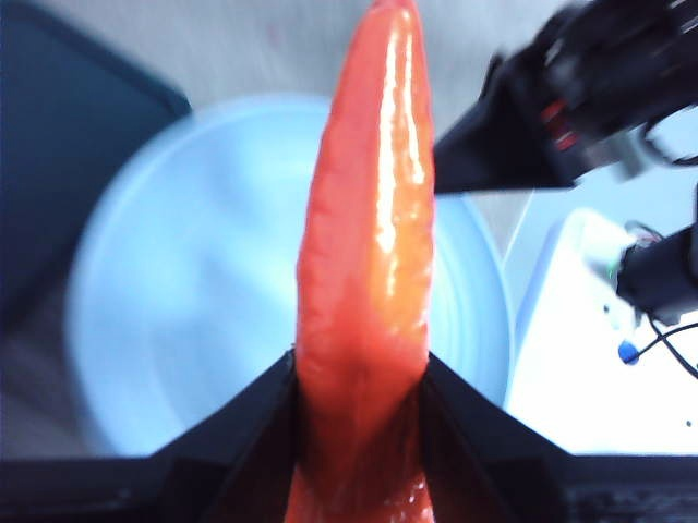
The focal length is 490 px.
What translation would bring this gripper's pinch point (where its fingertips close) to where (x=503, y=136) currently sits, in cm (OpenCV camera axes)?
(7.0, -8.7, 10.3)

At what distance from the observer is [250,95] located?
15.04 inches

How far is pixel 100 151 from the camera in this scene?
324mm

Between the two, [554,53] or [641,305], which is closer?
[554,53]

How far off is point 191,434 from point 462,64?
1.487 ft

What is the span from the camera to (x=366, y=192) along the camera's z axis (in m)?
0.098

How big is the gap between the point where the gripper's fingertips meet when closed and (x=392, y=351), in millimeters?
32

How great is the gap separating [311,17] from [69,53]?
195mm

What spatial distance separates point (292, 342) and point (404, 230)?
0.201 meters

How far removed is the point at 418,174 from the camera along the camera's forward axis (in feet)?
0.335

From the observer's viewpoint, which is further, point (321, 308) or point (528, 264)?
point (528, 264)

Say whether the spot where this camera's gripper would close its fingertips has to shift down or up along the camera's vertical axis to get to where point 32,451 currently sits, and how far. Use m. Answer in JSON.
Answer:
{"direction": "down", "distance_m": 0.070}

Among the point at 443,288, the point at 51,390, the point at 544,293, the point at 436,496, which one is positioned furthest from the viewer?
the point at 544,293

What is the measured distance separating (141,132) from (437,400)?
1.024 feet

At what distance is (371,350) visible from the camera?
10.1 cm

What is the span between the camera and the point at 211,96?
1.217ft

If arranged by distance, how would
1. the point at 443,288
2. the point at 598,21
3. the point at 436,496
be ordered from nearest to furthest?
1. the point at 436,496
2. the point at 598,21
3. the point at 443,288

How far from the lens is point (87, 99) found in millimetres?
337

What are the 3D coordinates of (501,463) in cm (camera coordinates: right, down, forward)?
(2.3, 3.2, 7.8)

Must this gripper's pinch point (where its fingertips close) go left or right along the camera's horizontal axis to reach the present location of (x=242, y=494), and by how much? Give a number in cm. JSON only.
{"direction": "left", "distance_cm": 1.8}

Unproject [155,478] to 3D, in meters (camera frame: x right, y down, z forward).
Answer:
(-0.028, 0.030, 0.069)

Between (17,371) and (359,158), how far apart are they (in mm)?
257

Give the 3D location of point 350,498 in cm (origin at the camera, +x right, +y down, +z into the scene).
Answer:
(-0.1, 5.1, 10.7)

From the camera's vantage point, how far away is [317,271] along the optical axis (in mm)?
104

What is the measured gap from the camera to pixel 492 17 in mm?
504

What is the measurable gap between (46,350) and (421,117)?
0.856 ft

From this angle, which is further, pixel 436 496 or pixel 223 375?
pixel 223 375
